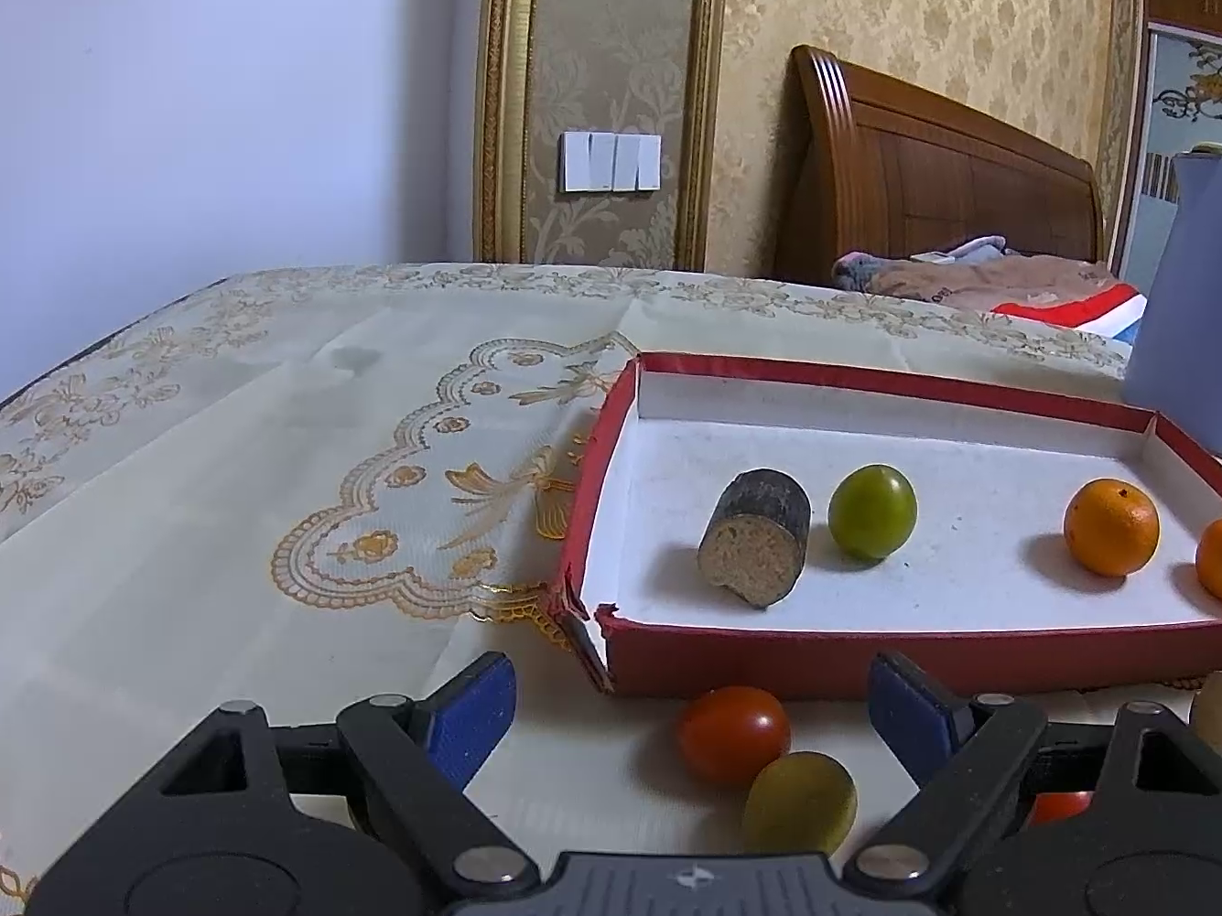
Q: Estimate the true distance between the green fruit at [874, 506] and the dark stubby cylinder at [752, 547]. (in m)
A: 0.054 m.
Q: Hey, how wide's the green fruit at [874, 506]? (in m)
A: 0.035 m.
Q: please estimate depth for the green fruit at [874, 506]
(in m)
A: 0.240 m.
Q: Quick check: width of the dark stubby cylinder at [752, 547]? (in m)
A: 0.032 m.
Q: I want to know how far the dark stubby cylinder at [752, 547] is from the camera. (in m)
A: 0.215 m.
